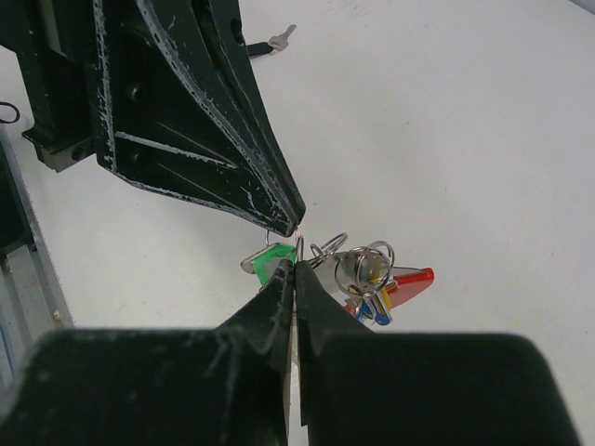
Q1. What is the distance between the camera and point (310,230)?
(A) 13 centimetres
(B) 58 centimetres
(C) 22 centimetres
(D) 36 centimetres
A1. D

Q2. Can you see whether point (327,149) or point (47,32) is farther from the camera?
(A) point (47,32)
(B) point (327,149)
A2. B

Q3. Distance from camera to point (376,236): does it exceed 50 centimetres?
(A) No
(B) Yes
A3. A

Q4. Is point (120,150) nearer than 30 centimetres to the camera or not?
(A) Yes
(B) No
A4. A

Q5. How far is point (120,150) from point (47,32)?
(A) 4 centimetres
(B) 1 centimetre
(C) 2 centimetres
(D) 3 centimetres
A5. A

Q6. Tell me the distance between the camera and point (576,58).
(A) 94 centimetres
(B) 43 centimetres
(C) 20 centimetres
A6. B

Q7. Check: point (344,78) nearer than 20 centimetres to camera?
(A) No
(B) Yes
A7. A

